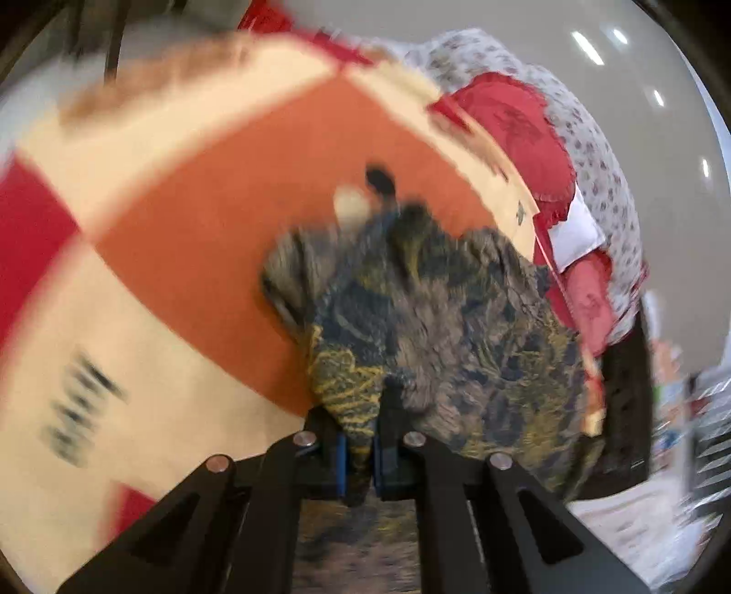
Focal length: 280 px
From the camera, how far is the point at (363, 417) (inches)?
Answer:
That's 3.3 in.
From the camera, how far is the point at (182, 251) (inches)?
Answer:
That's 4.9 in.
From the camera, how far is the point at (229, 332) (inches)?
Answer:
That's 5.5 in.
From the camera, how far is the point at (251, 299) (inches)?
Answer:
That's 5.8 in.
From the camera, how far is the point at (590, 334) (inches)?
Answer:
That's 28.6 in.
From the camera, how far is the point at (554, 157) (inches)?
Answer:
That's 18.8 in.
